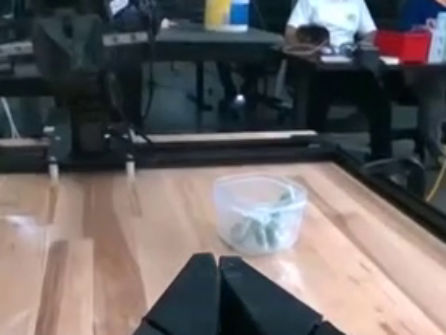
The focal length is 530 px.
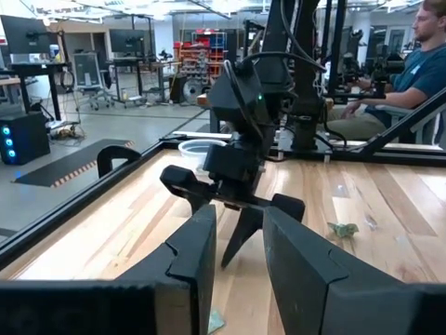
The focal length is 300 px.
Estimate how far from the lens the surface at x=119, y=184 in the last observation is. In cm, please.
About 58.9 cm
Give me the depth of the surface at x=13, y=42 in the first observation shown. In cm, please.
About 53.9 cm
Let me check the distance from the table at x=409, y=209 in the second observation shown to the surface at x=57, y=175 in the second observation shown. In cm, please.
About 291.4 cm
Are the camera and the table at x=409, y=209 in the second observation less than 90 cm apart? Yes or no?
Yes
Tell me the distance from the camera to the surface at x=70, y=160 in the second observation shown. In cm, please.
About 311.7 cm
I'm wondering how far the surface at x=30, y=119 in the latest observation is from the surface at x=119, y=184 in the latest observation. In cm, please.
About 312.4 cm
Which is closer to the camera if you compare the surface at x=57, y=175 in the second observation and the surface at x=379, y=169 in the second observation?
The surface at x=379, y=169 in the second observation
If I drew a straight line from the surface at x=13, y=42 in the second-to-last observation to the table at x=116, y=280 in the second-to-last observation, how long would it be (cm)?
About 27.6 cm
